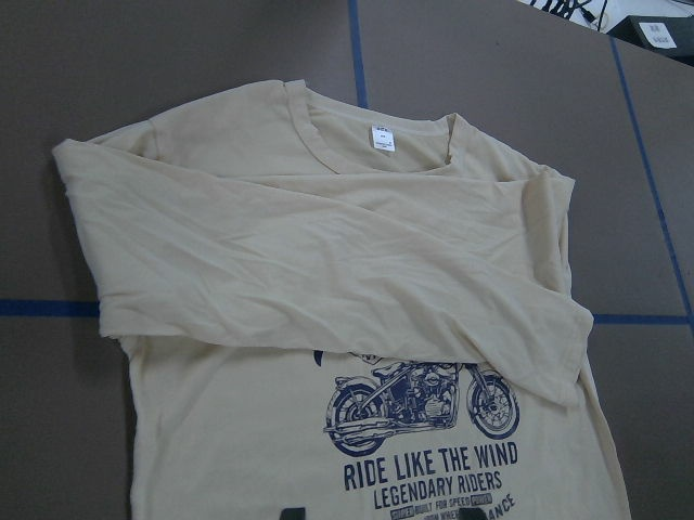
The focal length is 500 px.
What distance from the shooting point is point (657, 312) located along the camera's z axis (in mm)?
547

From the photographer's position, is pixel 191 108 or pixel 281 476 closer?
pixel 281 476

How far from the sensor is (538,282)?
47.8 centimetres

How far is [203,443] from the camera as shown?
1.033 feet

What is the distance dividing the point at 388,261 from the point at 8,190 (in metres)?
0.269

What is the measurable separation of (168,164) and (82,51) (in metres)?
0.105

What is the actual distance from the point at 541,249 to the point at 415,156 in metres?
0.149

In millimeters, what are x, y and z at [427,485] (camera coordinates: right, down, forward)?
(59, 163, 369)

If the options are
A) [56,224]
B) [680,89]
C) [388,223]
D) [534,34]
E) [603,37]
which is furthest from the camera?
[680,89]

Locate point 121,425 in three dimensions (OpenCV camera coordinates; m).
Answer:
(-0.134, 0.097, 0.300)

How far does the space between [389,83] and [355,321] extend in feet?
0.795

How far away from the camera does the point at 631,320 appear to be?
52.4 cm

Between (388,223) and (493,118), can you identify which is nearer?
(388,223)

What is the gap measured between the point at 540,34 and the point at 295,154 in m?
0.400

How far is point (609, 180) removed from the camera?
1.923ft

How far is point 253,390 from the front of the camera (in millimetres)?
338

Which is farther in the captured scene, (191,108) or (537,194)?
(537,194)

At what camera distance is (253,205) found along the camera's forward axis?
1.235ft

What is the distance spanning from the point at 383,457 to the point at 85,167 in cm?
28.4

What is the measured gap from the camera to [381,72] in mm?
485

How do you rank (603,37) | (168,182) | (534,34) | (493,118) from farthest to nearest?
(603,37) > (534,34) > (493,118) > (168,182)

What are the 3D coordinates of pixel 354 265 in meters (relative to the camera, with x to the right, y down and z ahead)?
(0.005, 0.002, 0.397)

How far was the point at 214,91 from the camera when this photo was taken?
0.400m
